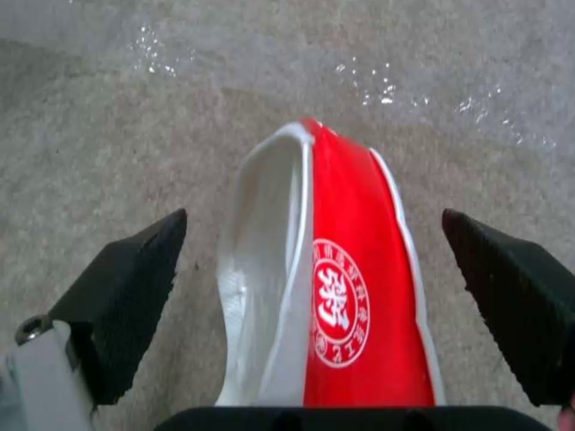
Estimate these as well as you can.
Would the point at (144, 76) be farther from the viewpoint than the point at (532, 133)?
yes
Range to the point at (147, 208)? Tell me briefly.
Estimated at 18.6 centimeters.
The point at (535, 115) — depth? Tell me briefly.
Maybe 19.9 centimeters.
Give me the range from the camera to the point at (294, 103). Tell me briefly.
Somewhere near 21.0 centimeters.
